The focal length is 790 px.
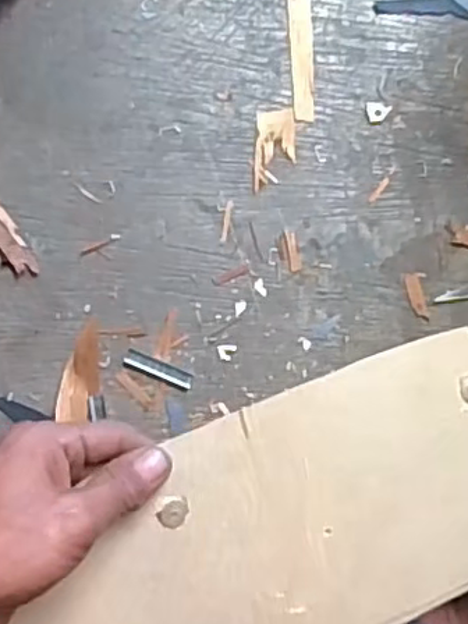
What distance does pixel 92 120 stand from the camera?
1.918 ft

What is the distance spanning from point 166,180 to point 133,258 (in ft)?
0.206

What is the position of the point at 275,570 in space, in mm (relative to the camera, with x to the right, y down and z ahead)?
(22, 140, 429)

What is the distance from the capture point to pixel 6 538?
335 mm

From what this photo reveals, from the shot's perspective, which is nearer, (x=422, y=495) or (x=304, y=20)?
(x=422, y=495)

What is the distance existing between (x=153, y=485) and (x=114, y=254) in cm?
23.4

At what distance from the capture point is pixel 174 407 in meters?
0.572

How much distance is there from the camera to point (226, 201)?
0.583m

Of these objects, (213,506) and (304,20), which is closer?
(213,506)

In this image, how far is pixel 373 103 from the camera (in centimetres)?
59.6

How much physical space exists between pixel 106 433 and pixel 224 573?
0.102m

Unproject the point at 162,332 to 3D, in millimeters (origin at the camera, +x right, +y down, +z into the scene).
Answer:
(-52, 15, 575)

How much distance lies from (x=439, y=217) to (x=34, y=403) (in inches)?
12.92

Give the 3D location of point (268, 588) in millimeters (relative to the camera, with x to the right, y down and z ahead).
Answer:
(19, 151, 429)

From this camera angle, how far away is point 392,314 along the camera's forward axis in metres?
0.586

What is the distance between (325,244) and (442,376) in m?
0.187

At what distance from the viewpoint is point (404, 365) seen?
0.423 m

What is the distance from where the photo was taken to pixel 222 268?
0.581 metres

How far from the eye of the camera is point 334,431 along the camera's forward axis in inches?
16.60

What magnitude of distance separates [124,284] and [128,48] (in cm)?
17.6

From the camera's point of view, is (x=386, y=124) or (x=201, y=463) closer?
(x=201, y=463)
